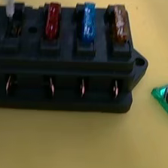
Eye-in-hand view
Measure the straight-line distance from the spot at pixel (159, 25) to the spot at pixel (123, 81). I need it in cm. 6.1 cm
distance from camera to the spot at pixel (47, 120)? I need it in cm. 13.6 cm
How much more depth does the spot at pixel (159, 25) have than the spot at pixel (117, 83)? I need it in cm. 4.4 cm
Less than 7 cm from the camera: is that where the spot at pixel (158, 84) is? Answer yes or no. No
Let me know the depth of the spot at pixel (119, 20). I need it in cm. 13.1 cm
